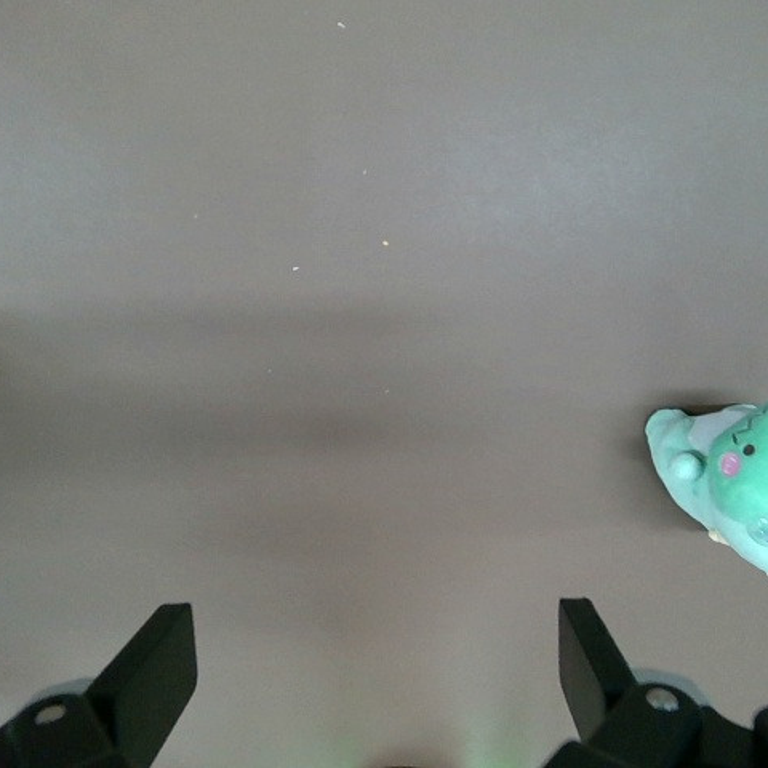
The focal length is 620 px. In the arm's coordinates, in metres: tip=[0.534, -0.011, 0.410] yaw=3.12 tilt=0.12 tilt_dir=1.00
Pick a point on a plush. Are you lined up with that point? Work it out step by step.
Plush: at (767, 488)
Where the gripper would land: (431, 352)
Offset right in the image ≈ 0.229 m
Offset up in the image ≈ -0.065 m
Image right, in the arm's axes = (cos(yaw), sin(yaw)) = (cos(3.12), sin(3.12)) = (-1.000, 0.022)
Image up, in the arm's axes = (-sin(yaw), cos(yaw)) = (-0.022, -1.000)
Move = offset right × image right + offset up × image up = 0.229 × (-1.000, 0.022) + (-0.065) × (-0.022, -1.000) = (-0.228, 0.070) m
New position = tip + move = (0.534, -0.011) + (-0.228, 0.070) = (0.306, 0.059) m
Length of the move = √((-0.228)² + 0.070²) = 0.239 m
Lined up (within 0.02 m)? 0.239 ≥ 0.02, so no
